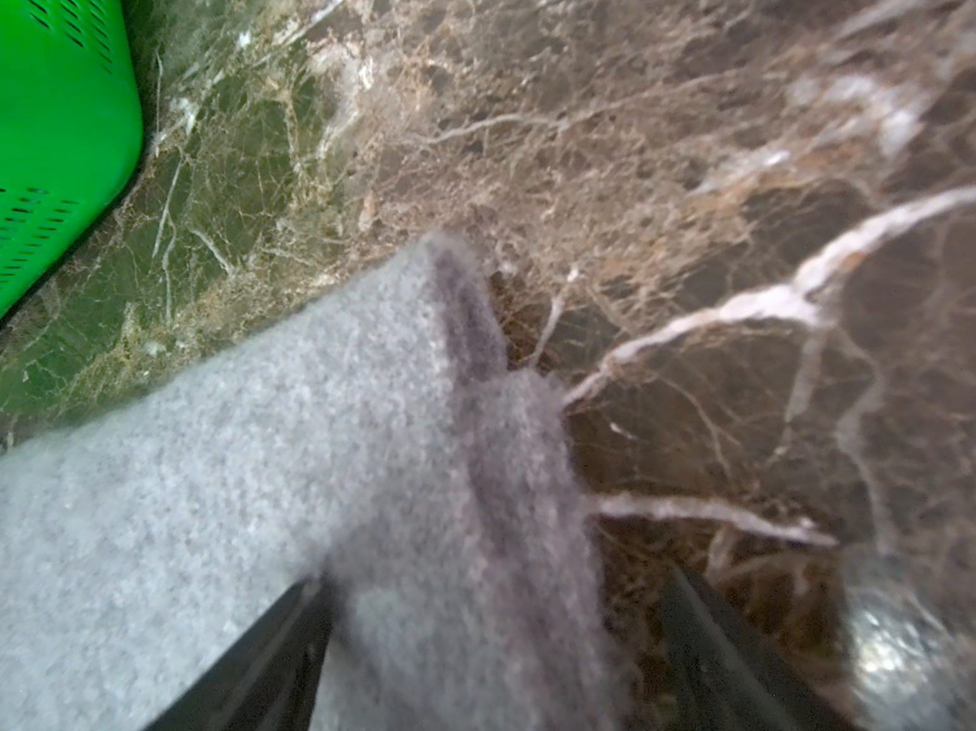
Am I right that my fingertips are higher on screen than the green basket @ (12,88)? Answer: no
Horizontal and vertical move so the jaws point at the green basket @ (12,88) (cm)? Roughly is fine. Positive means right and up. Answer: (-18, 10)
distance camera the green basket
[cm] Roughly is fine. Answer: 16
